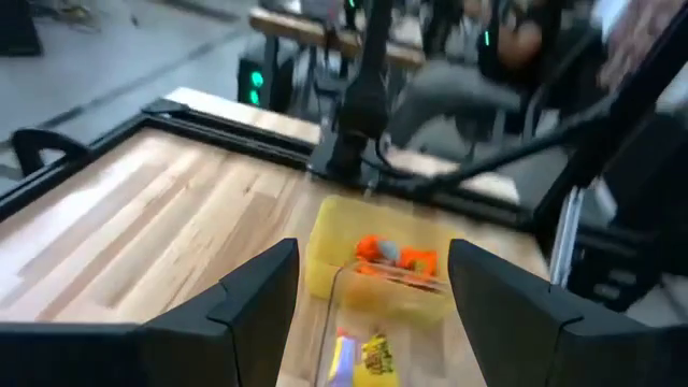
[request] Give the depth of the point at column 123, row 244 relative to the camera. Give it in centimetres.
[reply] 42.2 centimetres.
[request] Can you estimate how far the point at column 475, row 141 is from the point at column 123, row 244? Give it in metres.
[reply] 2.000 metres.
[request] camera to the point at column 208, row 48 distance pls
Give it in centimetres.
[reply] 346.6 centimetres.
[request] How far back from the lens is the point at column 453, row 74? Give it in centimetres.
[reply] 195.6 centimetres.
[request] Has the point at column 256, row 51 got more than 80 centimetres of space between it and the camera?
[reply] Yes.
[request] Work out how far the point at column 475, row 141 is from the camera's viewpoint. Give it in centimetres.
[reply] 208.1 centimetres.
